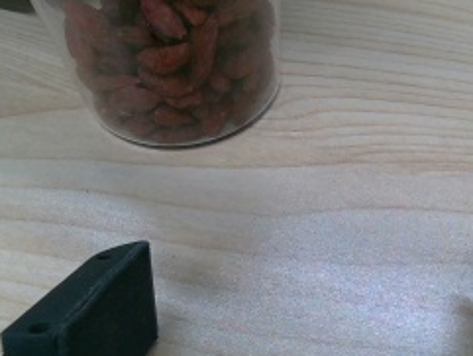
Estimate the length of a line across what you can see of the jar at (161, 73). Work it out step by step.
Real size ≈ 5.5 cm
Edges: (75, 73), (277, 73)
Size in the image = 277 − 75 = 202 px
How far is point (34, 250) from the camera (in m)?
0.111
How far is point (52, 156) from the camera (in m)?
0.126
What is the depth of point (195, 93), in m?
0.112
